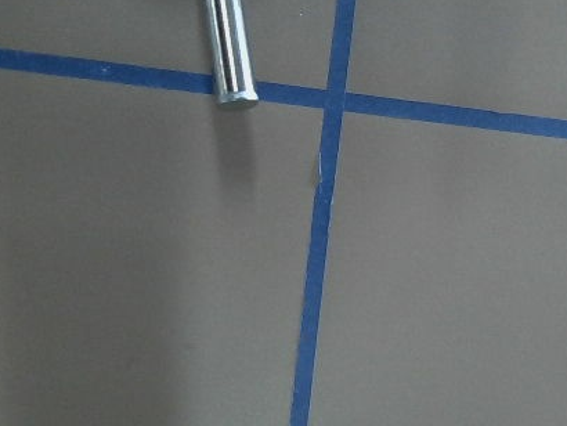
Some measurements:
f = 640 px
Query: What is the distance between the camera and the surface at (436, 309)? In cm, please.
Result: 34.2
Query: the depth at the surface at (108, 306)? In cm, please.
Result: 34.2
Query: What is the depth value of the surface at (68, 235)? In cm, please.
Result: 34.1
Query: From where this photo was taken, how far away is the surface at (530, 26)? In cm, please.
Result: 33.9
